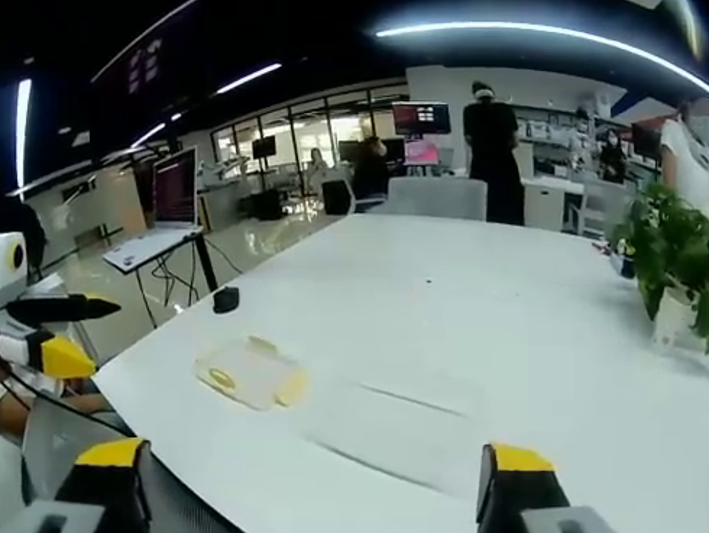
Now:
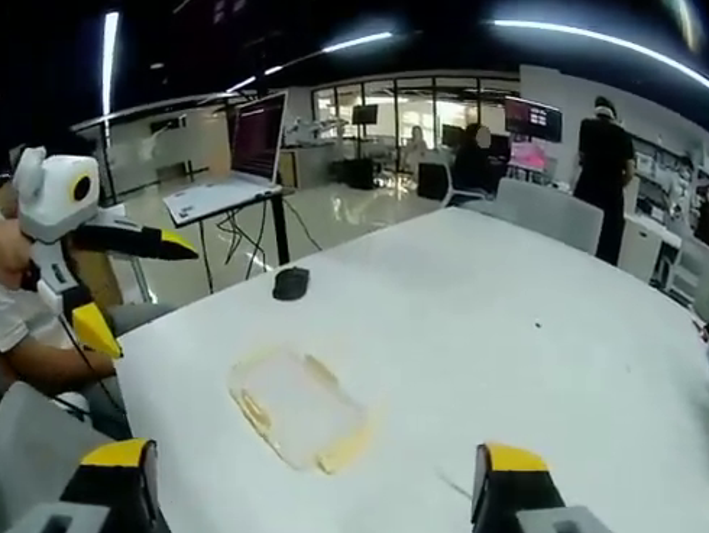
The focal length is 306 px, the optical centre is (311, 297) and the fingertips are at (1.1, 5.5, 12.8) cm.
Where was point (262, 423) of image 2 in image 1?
[228, 386]
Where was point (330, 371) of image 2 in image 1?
[270, 342]
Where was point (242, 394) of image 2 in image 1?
[209, 372]
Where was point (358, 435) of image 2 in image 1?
[299, 379]
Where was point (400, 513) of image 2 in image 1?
[342, 416]
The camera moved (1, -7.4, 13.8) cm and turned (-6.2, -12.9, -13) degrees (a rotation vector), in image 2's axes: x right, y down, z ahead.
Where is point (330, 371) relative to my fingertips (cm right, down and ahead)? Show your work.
Match in image 1: (270, 342)
Lens distortion: small
Corrected for the turn = (270, 342) rotated by (6.2, 12.9, 13) degrees = (334, 306)
Disparity in y = 306 - 371 = -65 px
Pixels from centre = 306 - 297 = 9 px
Depth = (focal length * move down - pixels from centre * move ahead) / disparity = (306 * (-7.4) - 9 * 13.8) / (-65) = (-2264.4 - 124.2) / (-65) = -2388.6 / (-65) = 36.7 cm
Right of the camera ≈ 2.4 cm
Down from the camera ≈ 9.1 cm
Offset = (right, down, depth) - fingertips = (2.4, 9.1, 36.7) - (1.1, 5.5, 12.8) = (1.3, 3.6, 23.9) cm
Between the fingers? no
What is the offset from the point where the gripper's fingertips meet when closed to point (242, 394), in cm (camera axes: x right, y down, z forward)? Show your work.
Match in image 1: (209, 372)
Lens distortion: small
Corrected for the turn = (209, 372) rotated by (6.2, 12.9, 13) degrees = (272, 319)
Disparity in y = 319 - 394 = -75 px
Pixels from centre = 319 - 297 = 22 px
Depth = (focal length * move down - pixels from centre * move ahead) / disparity = (306 * (-7.4) - 22 * 13.8) / (-75) = (-2264.4 - 303.6) / (-75) = -2568 / (-75) = 34.2 cm
Right of the camera ≈ -8.1 cm
Down from the camera ≈ 11.5 cm
Offset = (right, down, depth) - fingertips = (-8.1, 11.5, 34.2) - (1.1, 5.5, 12.8) = (-9.2, 6.0, 21.4) cm
Between the fingers? no
